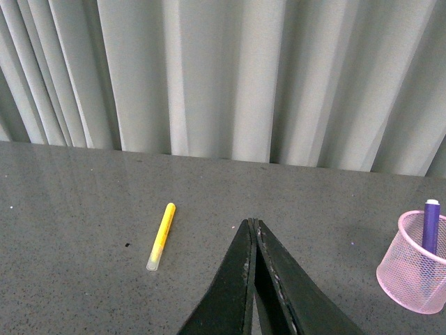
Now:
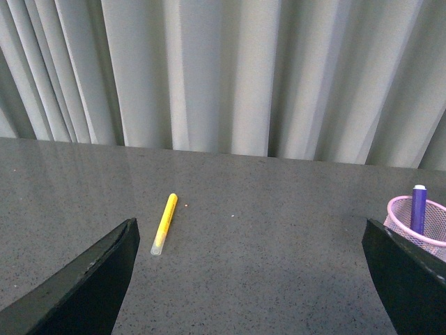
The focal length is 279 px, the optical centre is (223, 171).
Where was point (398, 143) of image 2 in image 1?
[405, 150]
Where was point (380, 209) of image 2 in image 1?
[387, 220]
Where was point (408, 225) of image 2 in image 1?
[420, 243]
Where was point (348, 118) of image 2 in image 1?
[354, 124]
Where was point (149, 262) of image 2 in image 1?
[144, 279]
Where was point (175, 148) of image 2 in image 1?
[173, 153]
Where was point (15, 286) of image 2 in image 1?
[1, 305]
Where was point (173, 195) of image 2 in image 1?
[171, 204]
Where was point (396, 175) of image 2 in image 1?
[403, 183]
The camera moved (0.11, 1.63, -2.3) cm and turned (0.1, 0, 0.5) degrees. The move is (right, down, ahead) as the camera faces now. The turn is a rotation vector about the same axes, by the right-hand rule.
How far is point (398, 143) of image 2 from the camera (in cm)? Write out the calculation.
In image 1: (405, 150)
Lens distortion: small
Corrected for the turn = (405, 150) rotated by (-0.1, 0, -0.5) degrees = (405, 149)
Disparity in x = 405 - 398 = 7 px, too small to triangulate
Estimated depth ~ 64.3 cm
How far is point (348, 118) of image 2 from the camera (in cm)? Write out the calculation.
In image 1: (354, 124)
Lens distortion: small
Corrected for the turn = (354, 124) rotated by (-0.1, 0, -0.5) degrees = (354, 123)
Disparity in x = 354 - 348 = 6 px, too small to triangulate
Estimated depth ~ 63.6 cm
